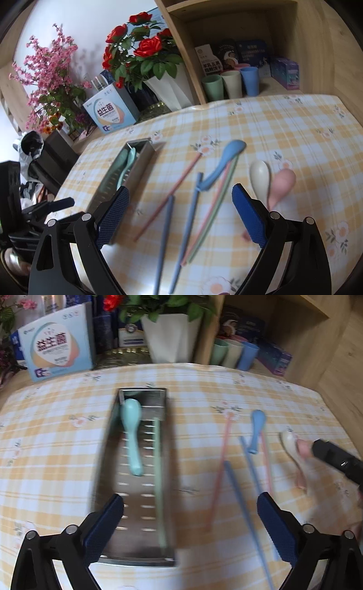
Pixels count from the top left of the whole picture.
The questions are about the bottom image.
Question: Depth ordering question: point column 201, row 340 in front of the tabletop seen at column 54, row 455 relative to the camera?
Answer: Nope

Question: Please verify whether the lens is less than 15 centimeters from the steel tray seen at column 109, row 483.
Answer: Nope

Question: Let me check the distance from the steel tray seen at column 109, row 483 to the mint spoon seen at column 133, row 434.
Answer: Roughly 8.7 centimeters in a straight line.

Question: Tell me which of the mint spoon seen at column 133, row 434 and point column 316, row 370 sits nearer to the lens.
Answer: The mint spoon seen at column 133, row 434 is the nearer one.

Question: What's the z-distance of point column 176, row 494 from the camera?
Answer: About 22.5 centimeters from the camera.

